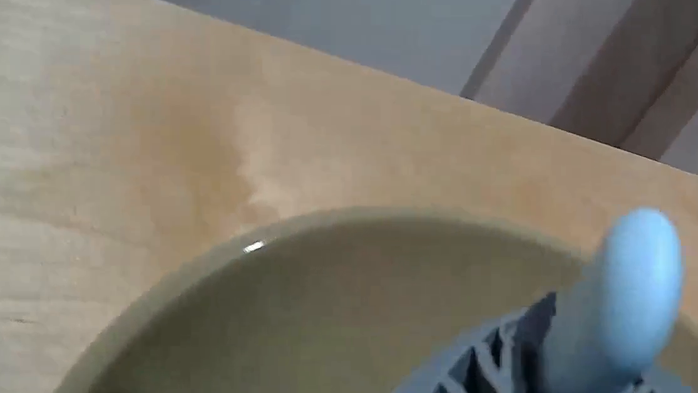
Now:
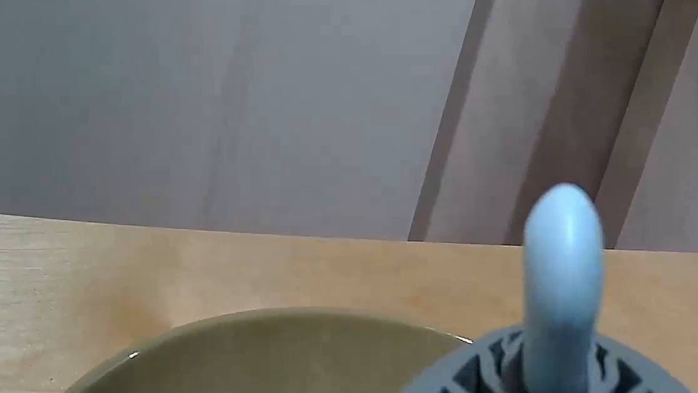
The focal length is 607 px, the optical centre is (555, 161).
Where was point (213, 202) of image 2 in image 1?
[274, 2]
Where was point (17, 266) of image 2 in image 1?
[56, 37]
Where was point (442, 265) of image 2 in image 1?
[548, 154]
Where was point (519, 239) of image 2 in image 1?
[567, 123]
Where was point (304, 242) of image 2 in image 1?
[405, 88]
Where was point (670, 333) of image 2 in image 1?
out of view
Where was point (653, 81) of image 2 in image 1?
out of view
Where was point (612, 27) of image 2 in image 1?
out of view
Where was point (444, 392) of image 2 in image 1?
on the gripper
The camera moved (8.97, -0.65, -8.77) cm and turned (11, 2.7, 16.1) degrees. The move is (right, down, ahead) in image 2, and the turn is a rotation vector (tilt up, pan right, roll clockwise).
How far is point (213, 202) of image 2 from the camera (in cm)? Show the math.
Match in image 1: (274, 2)
Lens distortion: too large to triangulate
Estimated depth ≈ 142.0 cm
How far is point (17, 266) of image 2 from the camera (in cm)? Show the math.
Match in image 1: (56, 37)
Lens distortion: too large to triangulate
Estimated depth ≈ 34.8 cm
